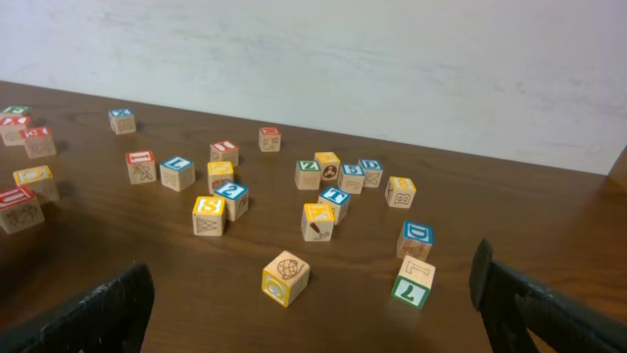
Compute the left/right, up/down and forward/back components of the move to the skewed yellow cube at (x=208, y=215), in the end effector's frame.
left 10.5 centimetres / down 10.0 centimetres / forward 20.4 centimetres
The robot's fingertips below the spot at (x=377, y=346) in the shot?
no
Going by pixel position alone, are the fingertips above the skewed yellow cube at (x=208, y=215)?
no
